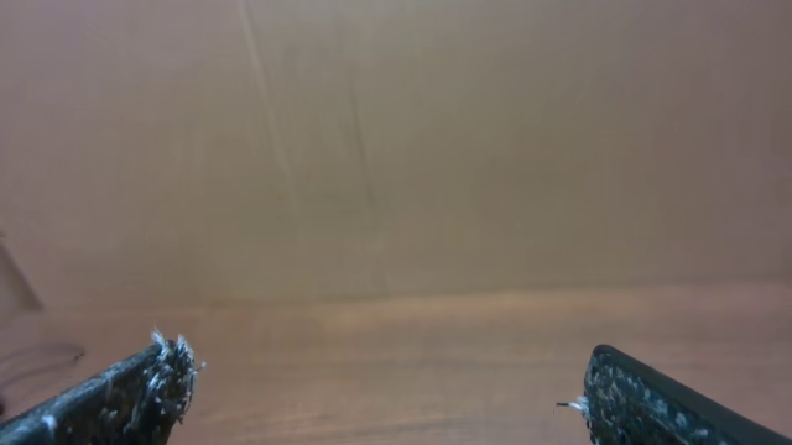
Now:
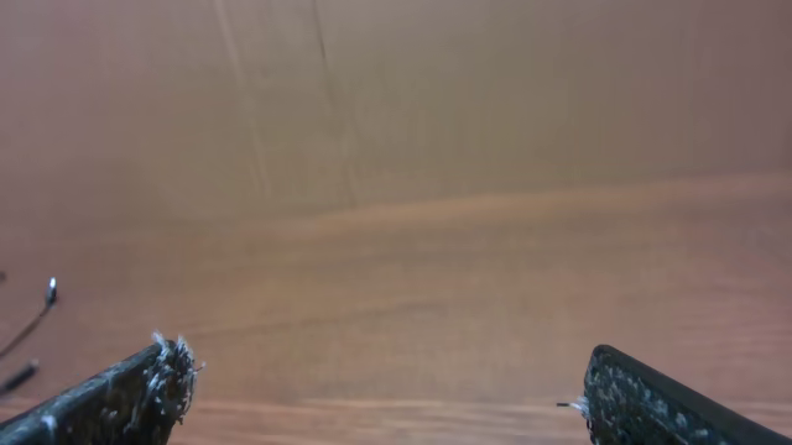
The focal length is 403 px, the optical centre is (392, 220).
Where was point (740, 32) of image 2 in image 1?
[736, 170]
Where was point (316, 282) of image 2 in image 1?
[362, 389]
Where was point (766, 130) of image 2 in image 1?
[764, 248]
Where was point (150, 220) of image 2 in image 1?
[204, 300]
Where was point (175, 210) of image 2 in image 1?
[226, 293]
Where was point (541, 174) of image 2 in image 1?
[558, 277]
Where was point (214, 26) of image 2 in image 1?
[270, 149]
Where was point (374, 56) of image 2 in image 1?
[410, 177]
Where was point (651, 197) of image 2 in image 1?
[658, 308]
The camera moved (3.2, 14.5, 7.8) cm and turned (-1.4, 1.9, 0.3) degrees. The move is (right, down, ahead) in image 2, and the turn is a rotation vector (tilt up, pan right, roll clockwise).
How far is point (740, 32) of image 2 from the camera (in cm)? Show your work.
Match in image 1: (736, 170)
Lens distortion: small
With the camera's turn undone = (736, 170) rotated by (1.4, -1.9, -0.3) degrees = (714, 160)
Parallax in y = 160 − 32 = 128 px
Pixels from centre = 160 − 220 = -60 px
Depth = (focal length × move down − pixels from centre × move ahead) ÷ parallax = (403 × 14.5 − (-60) × 7.8) ÷ 128 = (5843.5 − (-468)) ÷ 128 = 6311.5 ÷ 128 = 49.3 cm
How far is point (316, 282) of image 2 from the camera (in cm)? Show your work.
Match in image 1: (362, 389)
Lens distortion: small
With the camera's turn undone = (362, 389) rotated by (1.4, -1.9, -0.3) degrees = (350, 378)
Parallax in y = 378 − 282 = 96 px
Pixels from centre = 378 − 220 = 158 px
Depth = (focal length × move down − pixels from centre × move ahead) ÷ parallax = (403 × 14.5 − 158 × 7.8) ÷ 96 = (5843.5 − 1232.4) ÷ 96 = 4611.1 ÷ 96 = 48.0 cm
